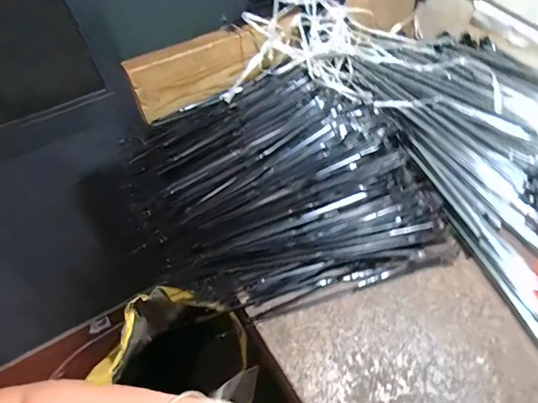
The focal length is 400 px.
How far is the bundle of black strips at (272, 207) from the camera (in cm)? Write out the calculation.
Endpoints: (146, 238), (409, 155)
Actual size ≈ 37.2 cm
Size in pixels = √((409 − 146)² + (238 − 155)²) = 276 px
Depth = focal length × actual size ÷ size in pixels = 400 × 37.2 ÷ 276 = 53.9 cm
